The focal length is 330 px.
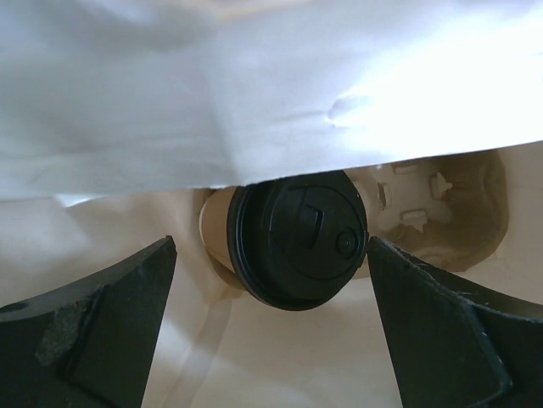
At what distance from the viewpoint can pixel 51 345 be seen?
0.221 ft

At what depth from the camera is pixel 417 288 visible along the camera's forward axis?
100mm

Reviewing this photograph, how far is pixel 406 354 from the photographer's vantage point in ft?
0.35

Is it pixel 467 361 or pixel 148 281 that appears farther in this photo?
pixel 148 281

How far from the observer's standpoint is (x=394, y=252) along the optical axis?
12.2cm

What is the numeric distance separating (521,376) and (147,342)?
0.356ft

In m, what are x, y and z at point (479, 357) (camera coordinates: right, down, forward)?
(0.044, 0.032, 0.070)

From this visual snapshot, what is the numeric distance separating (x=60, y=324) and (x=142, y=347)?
4.9 centimetres

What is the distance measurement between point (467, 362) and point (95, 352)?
9.0 cm

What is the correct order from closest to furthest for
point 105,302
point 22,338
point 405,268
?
point 22,338 < point 105,302 < point 405,268

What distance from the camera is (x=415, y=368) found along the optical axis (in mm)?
102

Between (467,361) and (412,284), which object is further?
(412,284)

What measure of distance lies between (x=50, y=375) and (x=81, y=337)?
0.01 meters

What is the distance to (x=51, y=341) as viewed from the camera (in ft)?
0.22

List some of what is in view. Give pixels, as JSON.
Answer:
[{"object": "round black plastic lid", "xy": [300, 242]}]

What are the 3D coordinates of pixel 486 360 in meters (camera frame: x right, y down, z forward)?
(0.044, 0.032, 0.068)

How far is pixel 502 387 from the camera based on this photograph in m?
0.07

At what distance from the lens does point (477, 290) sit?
0.290 feet
